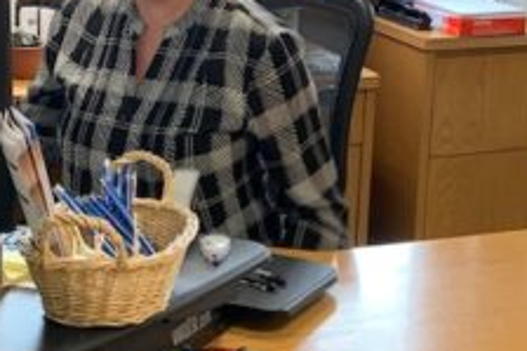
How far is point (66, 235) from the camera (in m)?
1.37
